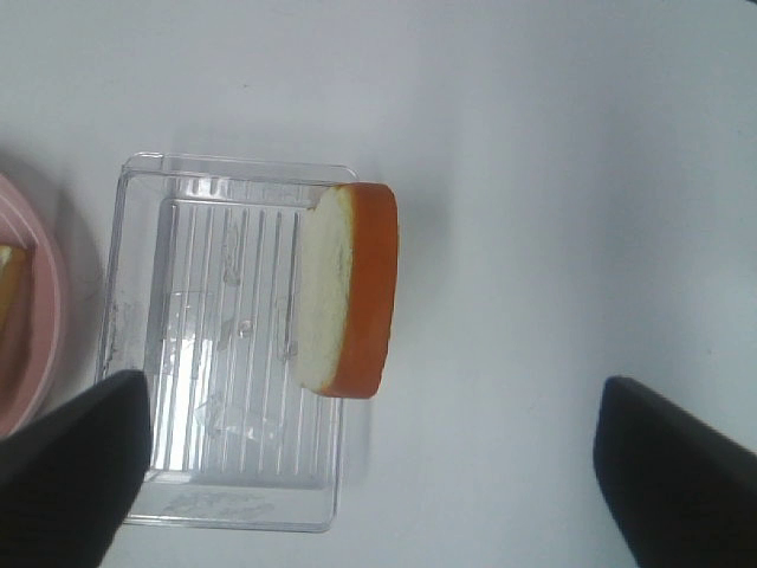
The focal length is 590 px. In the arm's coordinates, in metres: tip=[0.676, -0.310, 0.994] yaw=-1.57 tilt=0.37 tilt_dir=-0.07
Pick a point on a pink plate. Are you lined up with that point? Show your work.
Pink plate: pixel (32, 337)
Where the gripper would land: (364, 340)
Offset right in the picture ≈ -0.195 m
Offset up in the picture ≈ -0.015 m
Picture right, in the arm's axes = (cos(yaw), sin(yaw)) = (cos(-1.57), sin(-1.57)) = (0.001, -1.000)
Picture up, in the arm's axes = (-sin(yaw), cos(yaw)) = (1.000, 0.001)
Move = offset right × picture right + offset up × picture up = -0.195 × (0.001, -1.000) + (-0.015) × (1.000, 0.001) = (-0.015, 0.195) m
New position = tip + move = (0.676, -0.310) + (-0.015, 0.195) = (0.661, -0.115) m
Length of the move = √((-0.015)² + 0.195²) = 0.196 m
Lined up (within 0.02 m)? 0.196 ≥ 0.02, so no
